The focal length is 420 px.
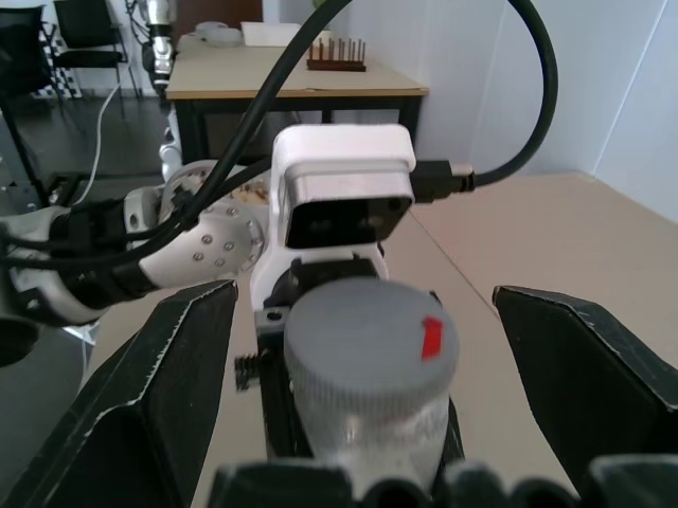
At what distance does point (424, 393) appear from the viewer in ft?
0.323

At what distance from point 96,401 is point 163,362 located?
0.010 m

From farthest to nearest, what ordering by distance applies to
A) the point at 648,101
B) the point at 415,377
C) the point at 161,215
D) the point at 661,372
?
the point at 648,101, the point at 161,215, the point at 415,377, the point at 661,372

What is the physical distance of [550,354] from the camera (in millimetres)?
80

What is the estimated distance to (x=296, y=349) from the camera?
0.349ft

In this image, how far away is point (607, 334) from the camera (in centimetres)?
6.9

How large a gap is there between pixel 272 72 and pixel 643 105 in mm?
761

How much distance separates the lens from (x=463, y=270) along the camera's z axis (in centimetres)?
50.7

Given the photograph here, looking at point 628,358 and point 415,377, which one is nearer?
point 628,358

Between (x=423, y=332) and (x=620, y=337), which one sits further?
(x=423, y=332)

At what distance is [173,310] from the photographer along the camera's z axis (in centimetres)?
7.5

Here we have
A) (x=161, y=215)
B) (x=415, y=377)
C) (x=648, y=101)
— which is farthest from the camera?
(x=648, y=101)

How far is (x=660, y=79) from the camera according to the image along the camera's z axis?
629 mm

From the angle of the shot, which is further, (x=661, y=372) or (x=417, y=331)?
(x=417, y=331)

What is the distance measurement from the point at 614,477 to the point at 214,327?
0.229 ft

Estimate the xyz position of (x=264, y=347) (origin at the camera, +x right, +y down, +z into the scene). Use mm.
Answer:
(-26, 35, 157)

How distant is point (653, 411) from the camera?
0.192ft

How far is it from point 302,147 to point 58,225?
0.174 m

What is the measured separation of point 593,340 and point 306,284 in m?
0.111

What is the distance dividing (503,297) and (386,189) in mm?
50

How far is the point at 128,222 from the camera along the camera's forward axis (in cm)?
22.3

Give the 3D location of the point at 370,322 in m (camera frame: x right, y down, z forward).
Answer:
(0.010, 0.018, 0.113)

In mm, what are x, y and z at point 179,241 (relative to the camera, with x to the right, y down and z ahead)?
(-83, -6, 224)
